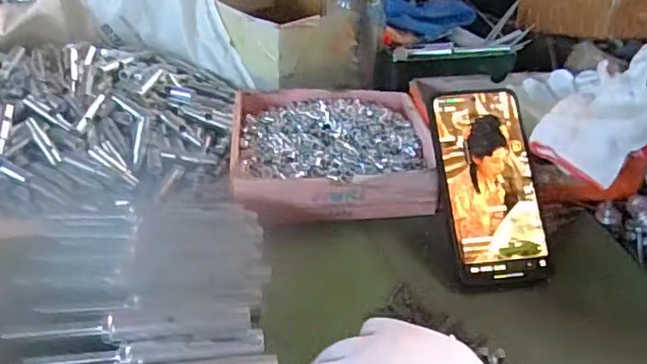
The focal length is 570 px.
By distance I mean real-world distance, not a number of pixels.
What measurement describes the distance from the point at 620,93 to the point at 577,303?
19.3 cm

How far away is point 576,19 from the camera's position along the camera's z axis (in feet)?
1.858

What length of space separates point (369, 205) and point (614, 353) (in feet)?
0.668

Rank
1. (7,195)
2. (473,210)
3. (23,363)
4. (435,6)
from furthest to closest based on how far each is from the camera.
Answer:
(435,6) > (7,195) > (473,210) > (23,363)

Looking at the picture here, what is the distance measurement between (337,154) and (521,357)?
0.215 m

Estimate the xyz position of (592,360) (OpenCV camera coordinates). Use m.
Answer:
(0.179, 0.119, 0.382)

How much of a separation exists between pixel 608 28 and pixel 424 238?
0.902ft

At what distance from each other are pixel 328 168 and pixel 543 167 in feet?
0.574

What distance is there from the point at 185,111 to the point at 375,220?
227 millimetres

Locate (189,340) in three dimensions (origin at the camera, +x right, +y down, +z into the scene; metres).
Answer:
(-0.085, 0.099, 0.362)

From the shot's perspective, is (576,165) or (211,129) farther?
(211,129)

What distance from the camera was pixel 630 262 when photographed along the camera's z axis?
1.482 ft

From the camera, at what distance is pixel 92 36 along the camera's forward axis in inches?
26.47

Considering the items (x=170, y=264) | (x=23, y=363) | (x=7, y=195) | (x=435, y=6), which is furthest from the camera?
(x=435, y=6)

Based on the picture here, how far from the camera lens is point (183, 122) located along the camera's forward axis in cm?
55.7

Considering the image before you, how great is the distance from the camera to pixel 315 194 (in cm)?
46.3

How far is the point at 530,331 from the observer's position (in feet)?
1.310

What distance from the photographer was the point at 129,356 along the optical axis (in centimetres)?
34.9

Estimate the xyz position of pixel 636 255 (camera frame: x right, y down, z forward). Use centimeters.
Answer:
(25.4, 6.0, 46.4)

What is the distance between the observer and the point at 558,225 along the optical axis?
0.486 meters

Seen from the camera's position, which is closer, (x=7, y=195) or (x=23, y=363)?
(x=23, y=363)

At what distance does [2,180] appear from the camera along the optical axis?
1.629ft

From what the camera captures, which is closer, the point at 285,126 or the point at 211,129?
the point at 285,126
